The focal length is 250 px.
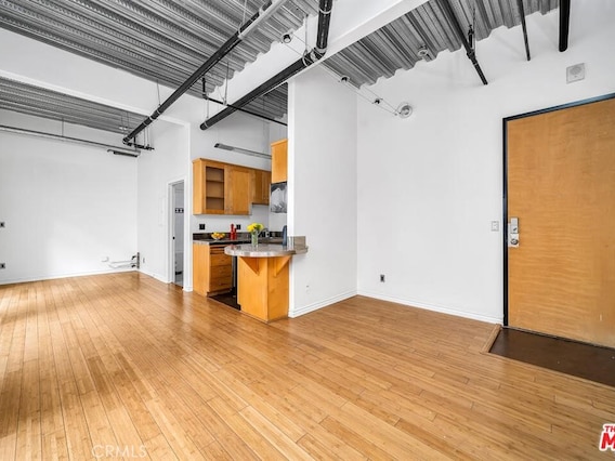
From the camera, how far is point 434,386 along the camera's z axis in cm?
206

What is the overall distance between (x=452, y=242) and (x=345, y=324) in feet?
6.26

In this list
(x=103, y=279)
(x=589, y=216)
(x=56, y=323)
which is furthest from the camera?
(x=103, y=279)

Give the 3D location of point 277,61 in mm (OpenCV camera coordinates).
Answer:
(-404, -2287, 3426)

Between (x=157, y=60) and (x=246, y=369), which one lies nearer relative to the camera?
(x=246, y=369)

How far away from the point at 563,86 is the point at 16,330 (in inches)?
278

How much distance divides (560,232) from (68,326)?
607cm

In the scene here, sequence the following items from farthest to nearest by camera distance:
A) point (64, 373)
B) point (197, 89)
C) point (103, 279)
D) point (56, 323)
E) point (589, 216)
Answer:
point (103, 279), point (197, 89), point (56, 323), point (589, 216), point (64, 373)

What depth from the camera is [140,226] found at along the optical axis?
22.8 feet

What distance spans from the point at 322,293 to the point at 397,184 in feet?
7.08

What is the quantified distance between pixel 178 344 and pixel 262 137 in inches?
193

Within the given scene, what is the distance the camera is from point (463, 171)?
354cm

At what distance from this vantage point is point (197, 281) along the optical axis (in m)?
4.92

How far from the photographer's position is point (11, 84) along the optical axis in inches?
167

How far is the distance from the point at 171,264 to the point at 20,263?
3291 mm

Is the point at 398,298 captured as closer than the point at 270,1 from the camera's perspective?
No

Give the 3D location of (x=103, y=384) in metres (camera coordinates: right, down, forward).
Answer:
(-1.67, 1.26, 2.07)

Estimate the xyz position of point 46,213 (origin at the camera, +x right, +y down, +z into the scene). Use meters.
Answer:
(-6.06, -0.39, 5.84)

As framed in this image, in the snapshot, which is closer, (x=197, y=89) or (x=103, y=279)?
(x=197, y=89)

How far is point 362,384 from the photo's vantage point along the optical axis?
2.08 meters

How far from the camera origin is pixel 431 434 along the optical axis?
1.58m

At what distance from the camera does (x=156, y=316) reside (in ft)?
11.9

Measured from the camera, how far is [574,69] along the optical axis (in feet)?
9.26
